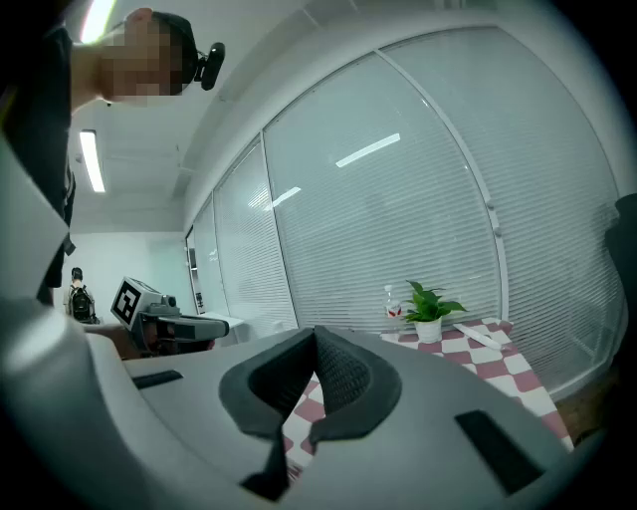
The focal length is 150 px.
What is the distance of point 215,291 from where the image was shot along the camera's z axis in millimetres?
1757

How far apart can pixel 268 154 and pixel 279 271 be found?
95.2 cm

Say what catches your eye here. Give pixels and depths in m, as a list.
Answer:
- plant (429, 308): 0.441 m

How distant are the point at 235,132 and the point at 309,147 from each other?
129.8 cm

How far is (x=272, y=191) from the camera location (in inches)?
41.34

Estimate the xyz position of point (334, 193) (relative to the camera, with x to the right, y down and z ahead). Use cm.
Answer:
(10.0, -32.0, 78.6)

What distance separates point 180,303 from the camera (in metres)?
2.434

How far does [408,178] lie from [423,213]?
17.3 cm

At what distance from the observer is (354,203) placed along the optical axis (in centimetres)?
72.8

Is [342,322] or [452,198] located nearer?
[452,198]

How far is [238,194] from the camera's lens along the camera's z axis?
1341 millimetres

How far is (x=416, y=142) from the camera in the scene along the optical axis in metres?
0.531

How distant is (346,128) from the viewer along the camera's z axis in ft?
2.343

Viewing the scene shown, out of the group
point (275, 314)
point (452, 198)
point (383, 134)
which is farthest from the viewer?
point (275, 314)

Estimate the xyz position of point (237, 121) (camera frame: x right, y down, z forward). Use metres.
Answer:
(-0.988, -1.638, 1.385)

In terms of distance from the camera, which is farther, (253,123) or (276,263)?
(253,123)

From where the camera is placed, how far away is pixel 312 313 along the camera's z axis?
0.904 m

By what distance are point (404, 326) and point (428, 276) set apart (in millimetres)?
250
